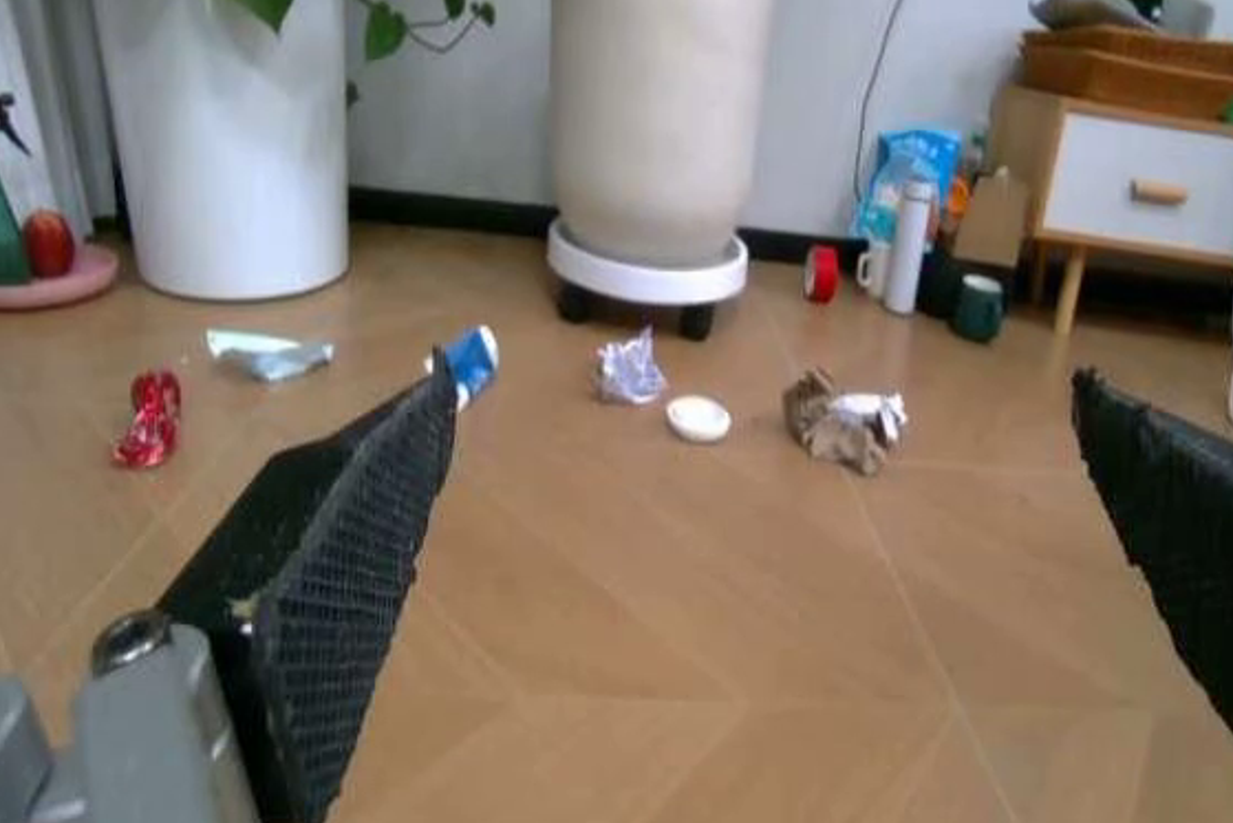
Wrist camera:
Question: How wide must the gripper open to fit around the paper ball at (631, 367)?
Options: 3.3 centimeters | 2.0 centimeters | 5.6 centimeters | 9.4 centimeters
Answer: 9.4 centimeters

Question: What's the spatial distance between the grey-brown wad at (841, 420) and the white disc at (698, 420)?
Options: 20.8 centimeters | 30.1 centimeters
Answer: 20.8 centimeters

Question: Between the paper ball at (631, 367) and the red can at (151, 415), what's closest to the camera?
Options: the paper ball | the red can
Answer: the red can

